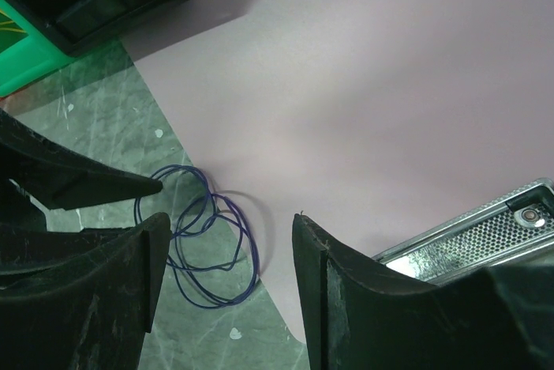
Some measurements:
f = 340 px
Which side, left or right, should the arm veer to deliberately nudge the black bin at (80,17)?
[A] left
[B] right
Answer:
A
One statement says the black bin at (80,17) is right of the image centre; another says it is left. Which should be accepted, the first or the second?
[A] the second
[B] the first
Answer:
A
